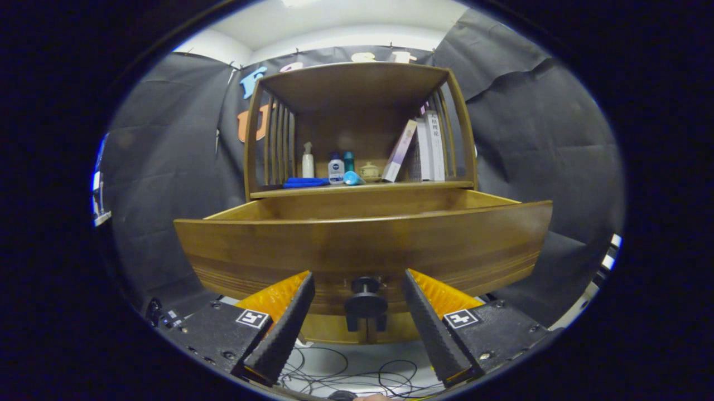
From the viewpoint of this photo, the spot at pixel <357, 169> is 69.8 centimetres away.
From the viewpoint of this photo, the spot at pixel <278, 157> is 54.1 centimetres away.
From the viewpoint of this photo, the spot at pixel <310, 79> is 37.7 centimetres away.
